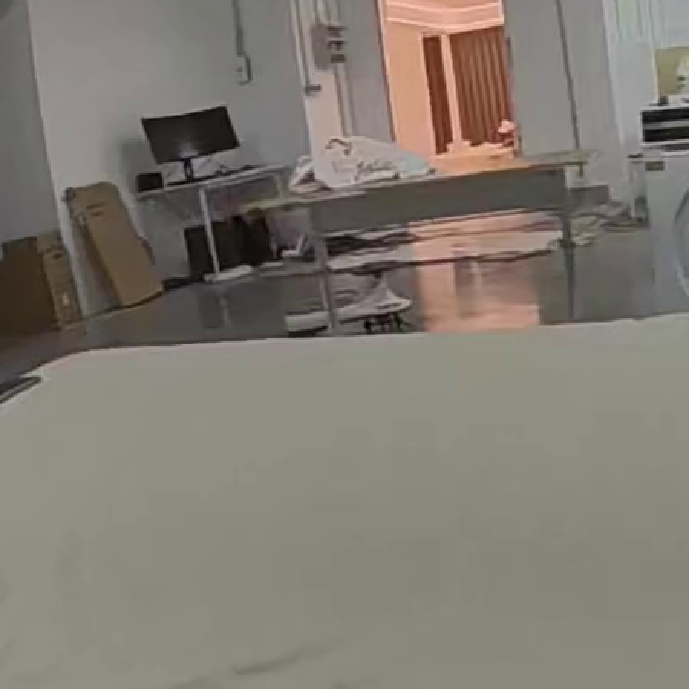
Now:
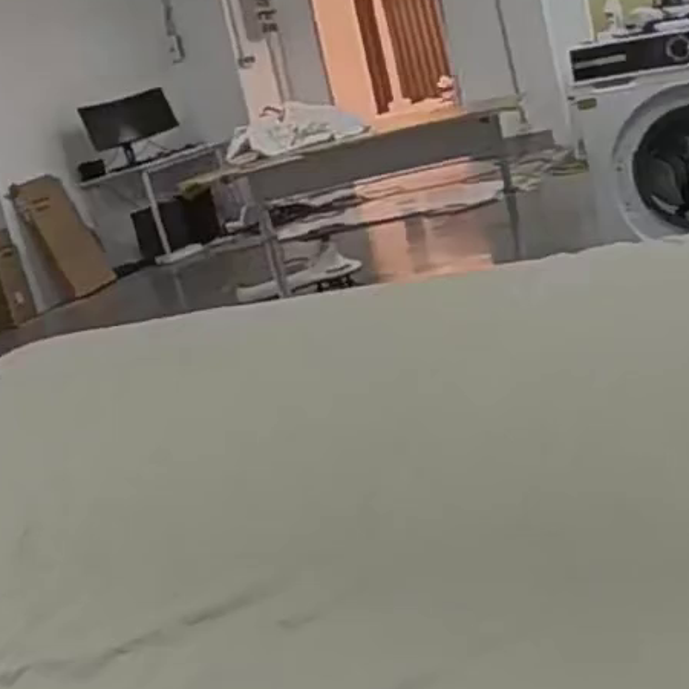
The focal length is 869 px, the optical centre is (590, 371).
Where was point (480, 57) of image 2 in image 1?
[544, 106]
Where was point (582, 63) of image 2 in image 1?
[653, 125]
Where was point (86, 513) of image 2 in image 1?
[130, 541]
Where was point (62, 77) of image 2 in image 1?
[128, 86]
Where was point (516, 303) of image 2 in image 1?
[574, 366]
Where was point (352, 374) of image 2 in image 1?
[412, 425]
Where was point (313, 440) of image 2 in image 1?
[370, 491]
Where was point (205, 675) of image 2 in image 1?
out of view
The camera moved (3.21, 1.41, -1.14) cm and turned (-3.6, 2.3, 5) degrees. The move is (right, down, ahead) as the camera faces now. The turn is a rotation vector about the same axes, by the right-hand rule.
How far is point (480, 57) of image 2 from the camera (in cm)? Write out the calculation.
In image 1: (544, 106)
Lens distortion: too large to triangulate
Depth by eye ≈ 693.5 cm
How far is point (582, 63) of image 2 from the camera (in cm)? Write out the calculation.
In image 1: (653, 125)
Lens distortion: too large to triangulate
Depth by eye ≈ 219.1 cm
